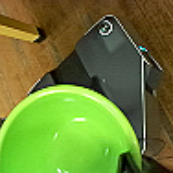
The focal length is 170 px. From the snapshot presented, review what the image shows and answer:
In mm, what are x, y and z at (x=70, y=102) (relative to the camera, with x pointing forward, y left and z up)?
(162, 14, -15)

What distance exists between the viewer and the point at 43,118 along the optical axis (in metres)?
0.17

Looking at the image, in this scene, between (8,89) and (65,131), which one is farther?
(8,89)

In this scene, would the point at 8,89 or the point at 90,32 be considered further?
the point at 8,89

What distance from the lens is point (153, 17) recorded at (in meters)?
0.81

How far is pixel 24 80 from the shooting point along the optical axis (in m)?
1.35

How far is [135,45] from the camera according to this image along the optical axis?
1.930ft

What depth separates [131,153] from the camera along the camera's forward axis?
4.69 inches

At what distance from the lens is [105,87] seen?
0.65 m

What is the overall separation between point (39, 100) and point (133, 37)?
0.56m

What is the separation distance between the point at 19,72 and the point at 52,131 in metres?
1.30

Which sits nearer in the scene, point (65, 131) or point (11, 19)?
point (65, 131)

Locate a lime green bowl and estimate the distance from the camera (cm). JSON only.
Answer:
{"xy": [65, 133], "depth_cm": 18.0}

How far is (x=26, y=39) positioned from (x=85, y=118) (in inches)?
42.10

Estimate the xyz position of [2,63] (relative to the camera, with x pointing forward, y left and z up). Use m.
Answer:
(1.470, 0.681, 0.190)

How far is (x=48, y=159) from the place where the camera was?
174 millimetres

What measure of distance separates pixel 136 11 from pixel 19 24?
67.1cm

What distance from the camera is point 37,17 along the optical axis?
122.5cm
